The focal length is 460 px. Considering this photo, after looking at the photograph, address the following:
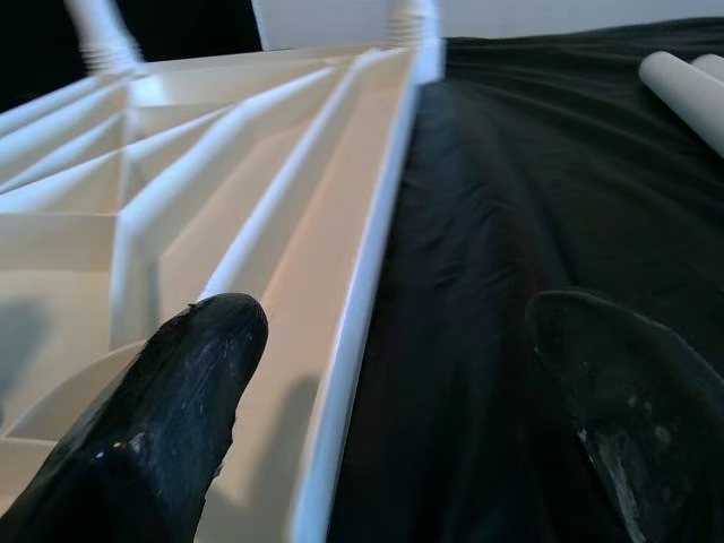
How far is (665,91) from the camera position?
1.121 ft

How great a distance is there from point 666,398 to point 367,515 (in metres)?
0.090

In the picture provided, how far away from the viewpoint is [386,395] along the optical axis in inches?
6.23

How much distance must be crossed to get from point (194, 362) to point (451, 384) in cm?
10.9

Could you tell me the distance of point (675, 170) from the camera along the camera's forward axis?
282mm

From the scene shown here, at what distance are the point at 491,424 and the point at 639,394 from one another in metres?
0.084

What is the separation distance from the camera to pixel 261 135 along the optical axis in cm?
33.3

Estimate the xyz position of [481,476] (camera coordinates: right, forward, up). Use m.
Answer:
(0.035, 0.132, -0.062)

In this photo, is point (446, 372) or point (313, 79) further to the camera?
point (313, 79)

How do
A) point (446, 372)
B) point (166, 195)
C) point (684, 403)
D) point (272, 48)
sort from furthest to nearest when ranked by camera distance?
point (272, 48), point (166, 195), point (446, 372), point (684, 403)

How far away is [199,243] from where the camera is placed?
0.225m

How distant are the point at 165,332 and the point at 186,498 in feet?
0.086

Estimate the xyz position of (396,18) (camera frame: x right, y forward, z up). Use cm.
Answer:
(3.4, 42.3, 22.9)

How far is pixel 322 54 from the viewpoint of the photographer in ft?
1.386

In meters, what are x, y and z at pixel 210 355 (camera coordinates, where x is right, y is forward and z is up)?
(-0.024, 0.075, -0.015)

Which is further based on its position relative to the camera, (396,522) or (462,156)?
(462,156)

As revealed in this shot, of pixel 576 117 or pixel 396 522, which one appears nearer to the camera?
pixel 396 522

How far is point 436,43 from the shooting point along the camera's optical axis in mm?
416

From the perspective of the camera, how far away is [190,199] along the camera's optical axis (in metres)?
0.257

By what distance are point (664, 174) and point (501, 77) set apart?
0.220 m

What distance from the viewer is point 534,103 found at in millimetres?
388

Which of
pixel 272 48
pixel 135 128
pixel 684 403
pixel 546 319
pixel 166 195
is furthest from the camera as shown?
pixel 272 48
